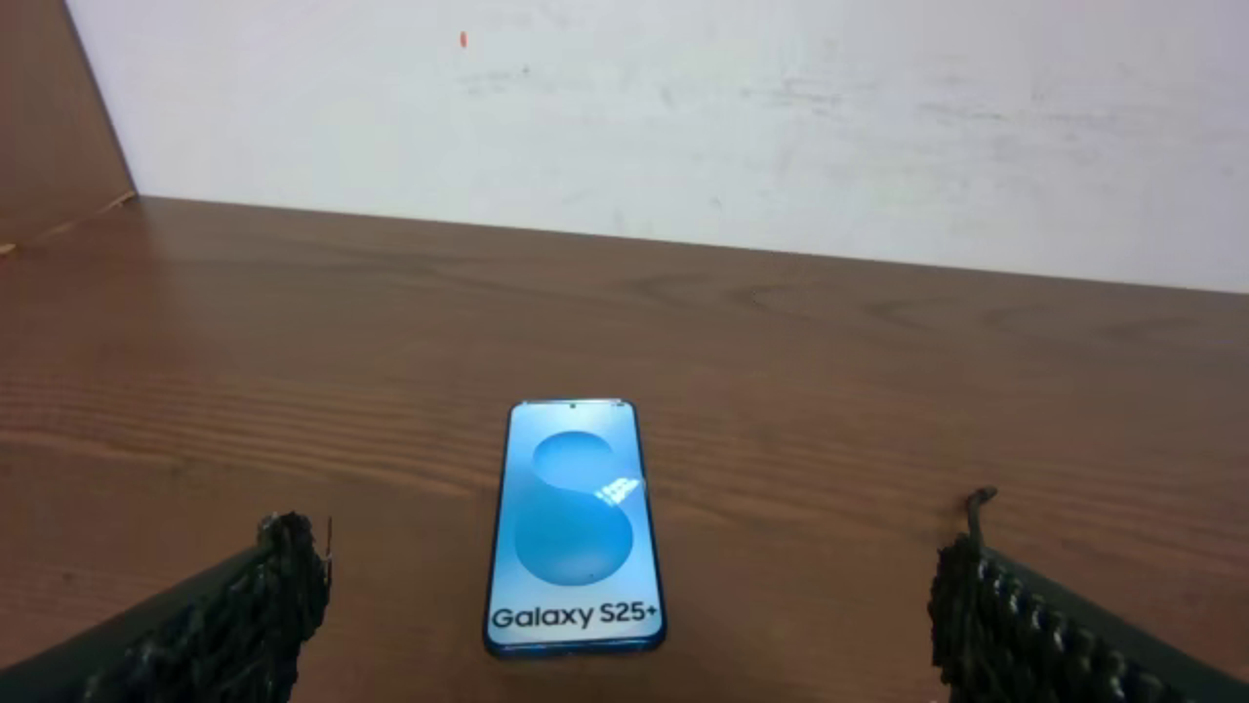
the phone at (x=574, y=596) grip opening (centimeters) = 7.3
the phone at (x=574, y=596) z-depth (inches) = 10.7
